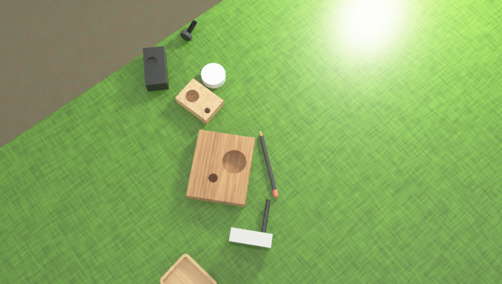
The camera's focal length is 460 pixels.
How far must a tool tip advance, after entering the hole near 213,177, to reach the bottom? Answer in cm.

About 1.5 centimetres.

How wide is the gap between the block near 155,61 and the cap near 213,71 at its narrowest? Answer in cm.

About 6.3 centimetres.

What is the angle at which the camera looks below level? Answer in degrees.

About 71°.

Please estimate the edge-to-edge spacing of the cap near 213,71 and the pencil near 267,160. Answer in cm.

About 11.7 centimetres.

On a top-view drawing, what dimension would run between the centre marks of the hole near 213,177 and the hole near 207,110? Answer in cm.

About 12.7 centimetres.

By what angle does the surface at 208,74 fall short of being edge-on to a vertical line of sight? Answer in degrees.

About 90°.

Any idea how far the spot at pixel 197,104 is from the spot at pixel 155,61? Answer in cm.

About 11.6 centimetres.

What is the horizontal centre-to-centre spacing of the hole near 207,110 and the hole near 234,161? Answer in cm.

About 10.8 centimetres.

